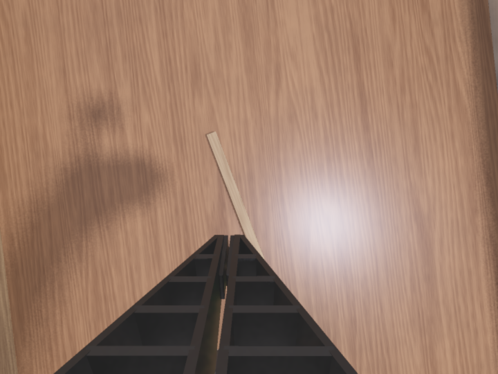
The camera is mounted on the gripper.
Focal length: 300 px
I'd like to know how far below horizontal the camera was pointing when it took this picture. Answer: 89 degrees
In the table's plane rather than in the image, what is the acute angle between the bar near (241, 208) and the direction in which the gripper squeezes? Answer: 70 degrees
